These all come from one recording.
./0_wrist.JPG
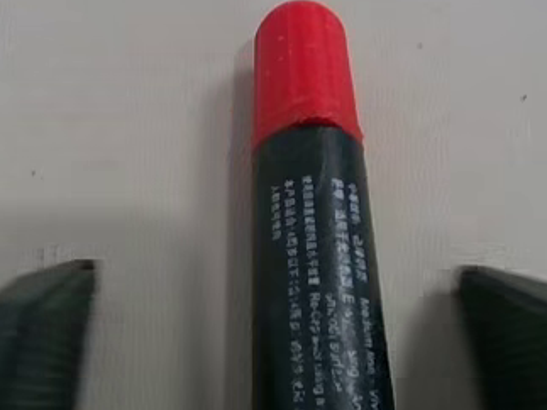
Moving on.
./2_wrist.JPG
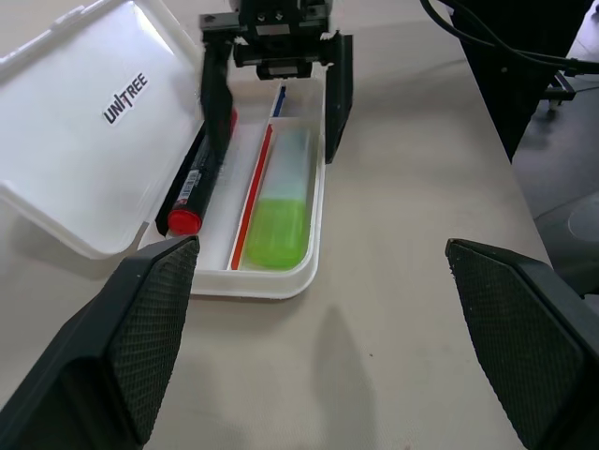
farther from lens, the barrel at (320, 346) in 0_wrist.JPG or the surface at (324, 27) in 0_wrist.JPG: the surface at (324, 27) in 0_wrist.JPG
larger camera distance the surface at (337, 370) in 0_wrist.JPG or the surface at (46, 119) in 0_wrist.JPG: the surface at (46, 119) in 0_wrist.JPG
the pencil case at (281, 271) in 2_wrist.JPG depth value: 7.0 inches
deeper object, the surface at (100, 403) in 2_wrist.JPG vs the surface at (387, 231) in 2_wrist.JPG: the surface at (387, 231) in 2_wrist.JPG
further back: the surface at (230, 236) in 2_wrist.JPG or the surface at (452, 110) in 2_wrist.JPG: the surface at (452, 110) in 2_wrist.JPG
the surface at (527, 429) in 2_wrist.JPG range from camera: 2.7 inches
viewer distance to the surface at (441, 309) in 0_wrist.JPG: 4.0 inches
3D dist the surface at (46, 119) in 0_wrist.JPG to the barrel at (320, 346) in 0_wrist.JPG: 2.7 inches
